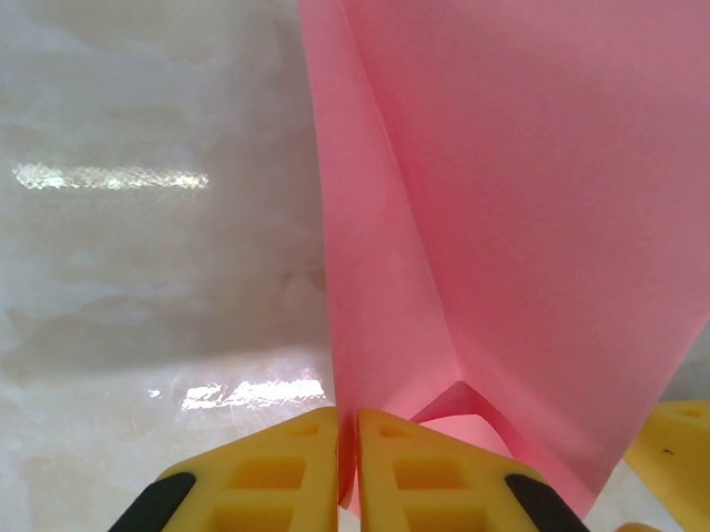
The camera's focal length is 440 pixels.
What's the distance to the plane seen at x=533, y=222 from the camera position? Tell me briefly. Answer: 4.6 inches or so.
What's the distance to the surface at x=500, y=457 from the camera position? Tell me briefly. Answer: 2.7 inches or so.
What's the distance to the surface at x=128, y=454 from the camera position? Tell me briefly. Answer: 4.5 inches or so.
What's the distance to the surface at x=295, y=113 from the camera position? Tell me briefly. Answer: 3.9 inches or so.
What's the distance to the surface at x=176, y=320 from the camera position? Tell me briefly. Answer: 4.2 inches or so.
